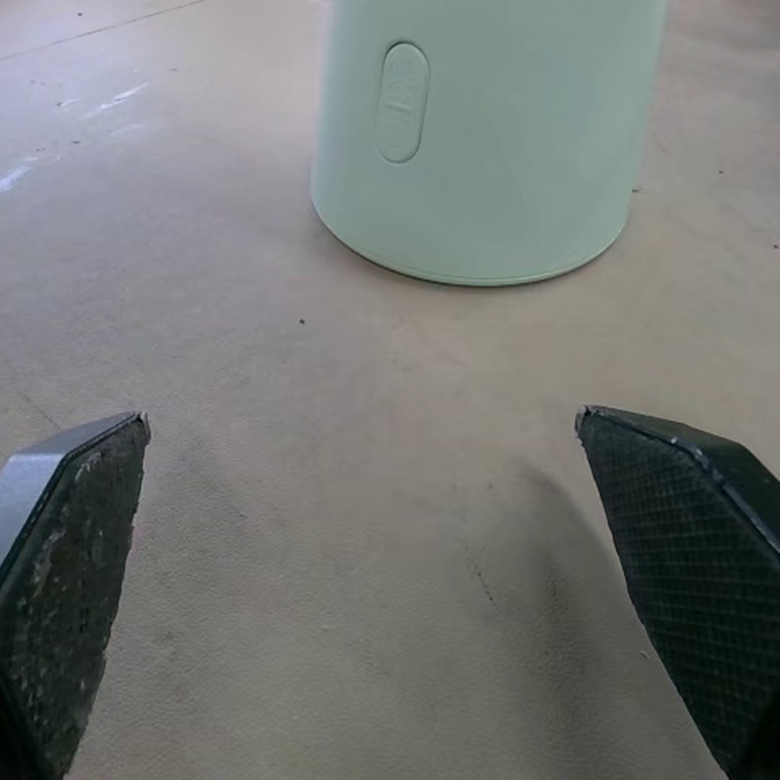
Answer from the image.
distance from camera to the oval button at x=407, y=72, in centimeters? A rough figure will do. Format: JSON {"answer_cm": 12}
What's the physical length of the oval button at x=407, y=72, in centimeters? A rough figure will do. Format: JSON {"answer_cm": 2}
